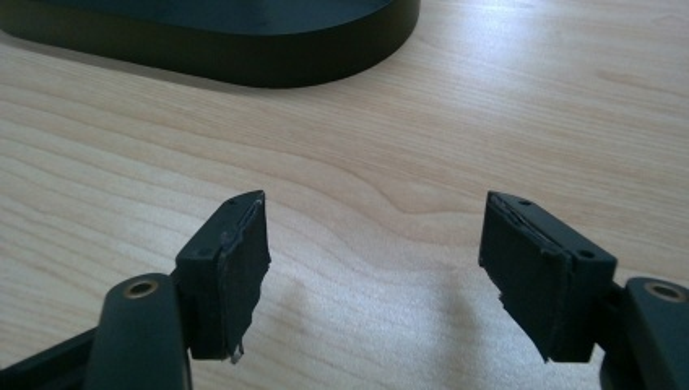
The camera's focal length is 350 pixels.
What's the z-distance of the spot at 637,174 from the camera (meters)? About 0.143m
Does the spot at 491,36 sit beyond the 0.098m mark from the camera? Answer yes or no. Yes
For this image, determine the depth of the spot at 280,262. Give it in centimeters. About 12.9cm
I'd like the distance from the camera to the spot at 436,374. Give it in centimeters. About 10.8cm
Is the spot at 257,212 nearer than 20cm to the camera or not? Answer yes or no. Yes
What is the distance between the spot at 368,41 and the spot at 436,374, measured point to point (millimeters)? About 144mm
